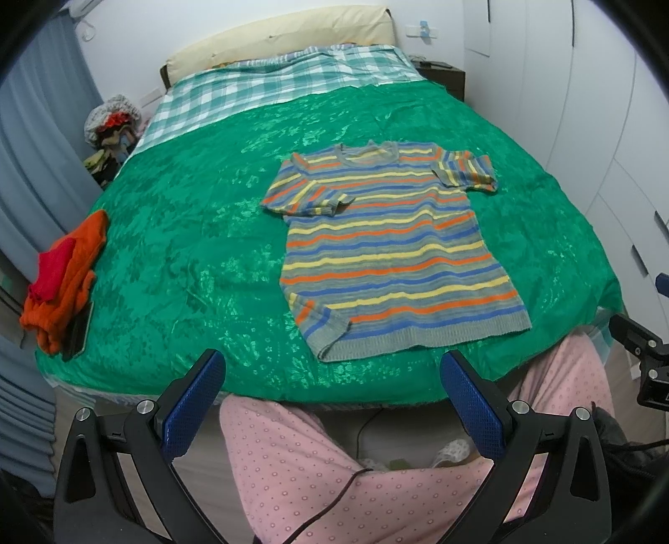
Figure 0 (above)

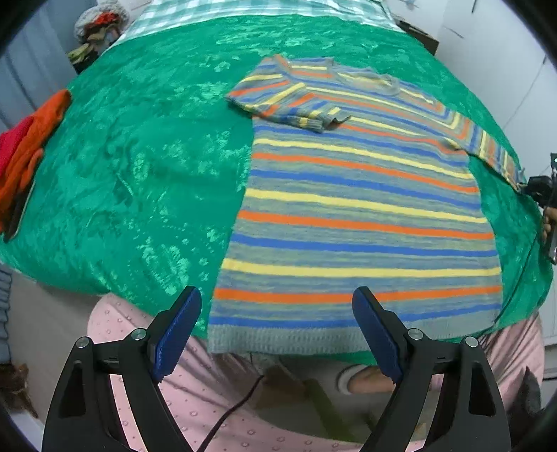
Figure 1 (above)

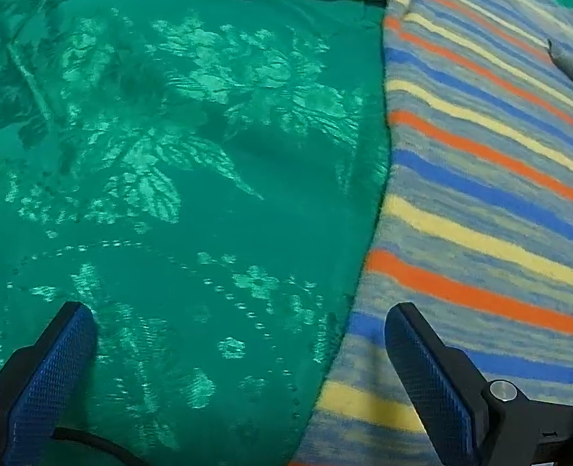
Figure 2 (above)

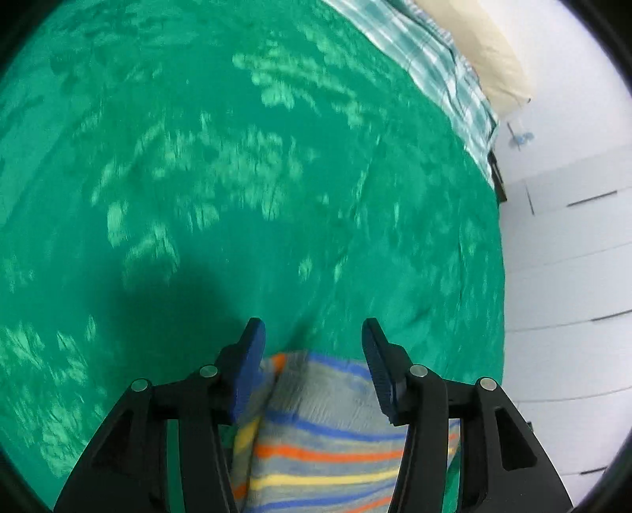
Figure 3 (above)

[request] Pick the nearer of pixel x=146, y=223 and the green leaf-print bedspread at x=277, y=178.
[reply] pixel x=146, y=223
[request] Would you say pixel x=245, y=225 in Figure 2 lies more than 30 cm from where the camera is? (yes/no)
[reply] no
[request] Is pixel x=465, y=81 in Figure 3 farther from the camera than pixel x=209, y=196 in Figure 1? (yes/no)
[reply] yes
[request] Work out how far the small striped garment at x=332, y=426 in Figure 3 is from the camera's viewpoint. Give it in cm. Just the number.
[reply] 16.0
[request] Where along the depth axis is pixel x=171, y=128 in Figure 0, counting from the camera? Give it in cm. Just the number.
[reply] 113.9
